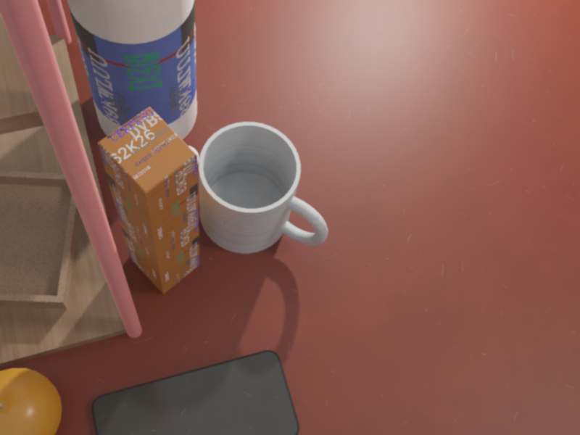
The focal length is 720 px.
The 3D distance between the box seen at (154,196) and pixel (86,183) comes to 4.1 in.
A string stretched from pixel (143,405) to pixel (64,33) would measure 13.4 in.
The range from the camera to the box seen at (154,196) is 16.5 in.
In the depth comparison of pixel (86,183) and the mug seen at (252,182), the closer one is pixel (86,183).
The distance from pixel (460,268) to the mug seen at (252,182) is 7.6 in.
Comparing pixel (67,323) and pixel (64,33), the more distant object is pixel (64,33).
Comparing pixel (143,405) and pixel (460,268), the more distant object is pixel (460,268).
